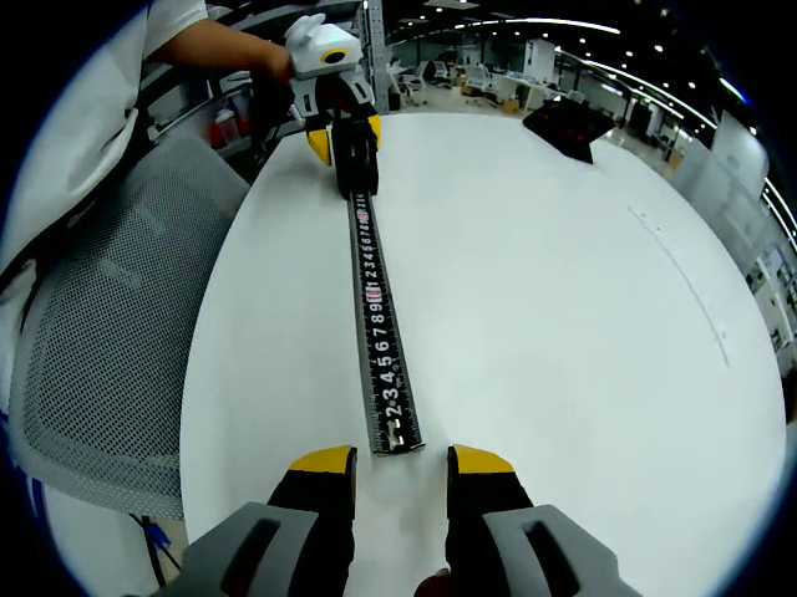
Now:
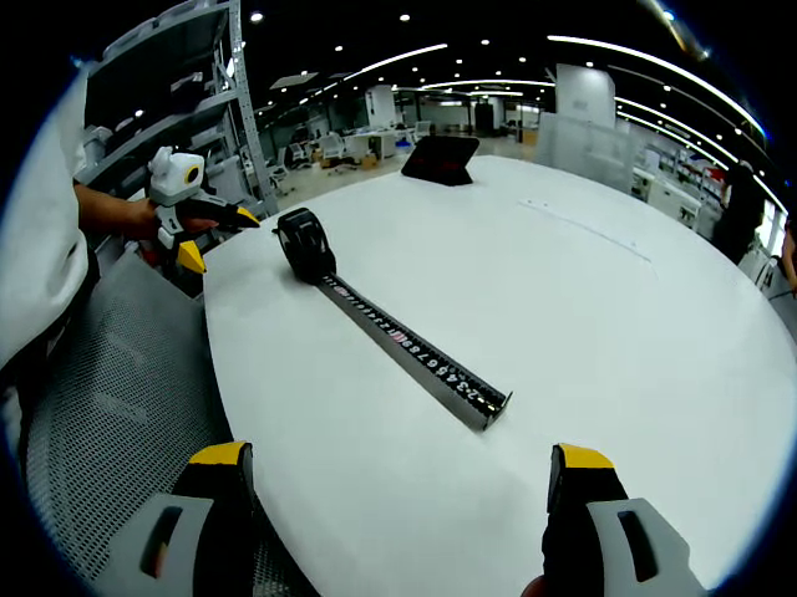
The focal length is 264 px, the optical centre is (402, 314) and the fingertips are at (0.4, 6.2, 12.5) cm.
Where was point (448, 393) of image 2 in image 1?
[370, 393]
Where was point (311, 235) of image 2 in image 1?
[353, 145]
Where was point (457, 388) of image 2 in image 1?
[383, 393]
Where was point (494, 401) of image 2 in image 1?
[409, 436]
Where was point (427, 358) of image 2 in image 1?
[381, 337]
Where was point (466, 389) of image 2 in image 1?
[391, 400]
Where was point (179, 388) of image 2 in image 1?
[180, 266]
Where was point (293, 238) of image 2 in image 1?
[336, 142]
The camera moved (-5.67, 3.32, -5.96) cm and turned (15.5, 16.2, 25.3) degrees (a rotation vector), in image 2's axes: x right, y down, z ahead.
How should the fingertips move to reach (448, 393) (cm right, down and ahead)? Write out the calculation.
Match in image 1: (370, 393)
Lens distortion: small
Without the rotation = (370, 393) rotated by (-15.5, -16.2, -25.3) degrees = (345, 512)
Shift in y = 512 - 393 = 119 px
Pixels from centre = 512 - 314 = 198 px
Depth = (focal length * move down - pixels from centre * move ahead) / shift = (264 * 3.32 - 198 * (-5.96)) / 119 = (876.48 - (-1180.08)) / 119 = 2056.56 / 119 = 17.3 cm
Right of the camera: about 3.2 cm
Down from the camera: about 5.4 cm
Offset = (right, down, depth) - fingertips = (3.2, 5.4, 17.3) - (0.4, 6.2, 12.5) = (2.8, -0.8, 4.8) cm
Would closing now pinch that exact spot? no
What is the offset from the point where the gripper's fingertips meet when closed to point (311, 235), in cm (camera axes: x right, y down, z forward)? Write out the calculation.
Match in image 1: (353, 145)
Lens distortion: too large to triangulate
Depth by eye: about 29.4 cm
Right of the camera: about -10.8 cm
Down from the camera: about -9.5 cm
Offset = (right, down, depth) - fingertips = (-10.8, -9.5, 29.4) - (0.4, 6.2, 12.5) = (-11.2, -15.7, 16.9) cm
Would closing now pinch that exact spot? no
